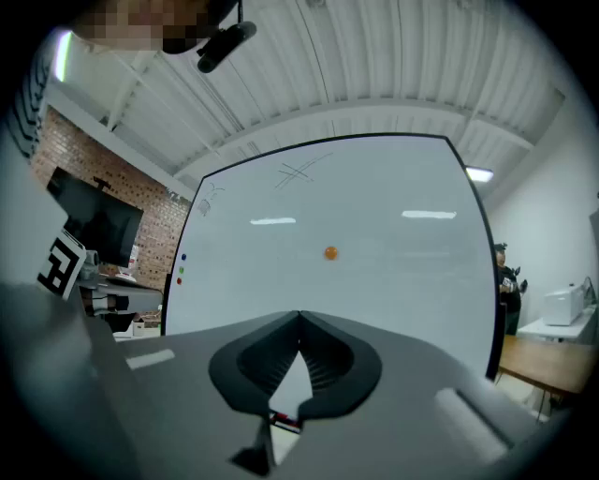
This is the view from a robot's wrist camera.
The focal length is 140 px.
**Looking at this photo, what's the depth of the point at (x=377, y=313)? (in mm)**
About 261 mm.

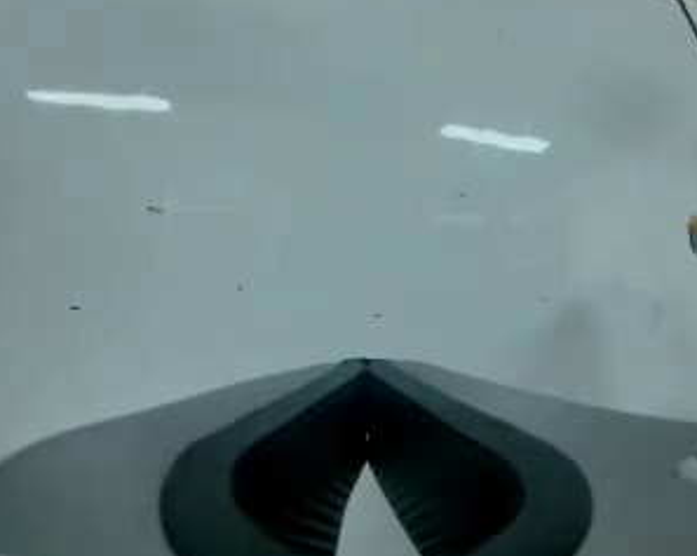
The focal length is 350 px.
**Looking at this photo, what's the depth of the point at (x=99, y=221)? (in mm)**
About 180 mm.

